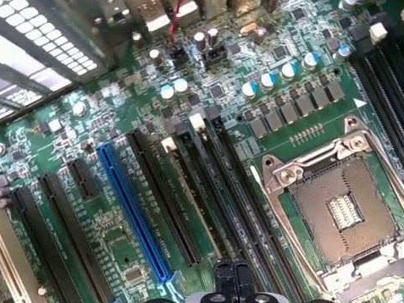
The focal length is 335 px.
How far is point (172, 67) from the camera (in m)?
0.208
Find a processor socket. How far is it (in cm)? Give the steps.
Position in the image: (343, 208)
Opposite edges: (317, 149), (379, 271)
Apparent size = √((379 − 317)² + (271 − 149)²) = 137 px
Actual size ≈ 8.1 cm
Depth = focal length × actual size ÷ apparent size = 335 × 8.1 ÷ 137 = 19.8 cm
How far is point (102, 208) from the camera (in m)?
0.209
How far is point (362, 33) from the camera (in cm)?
19.7
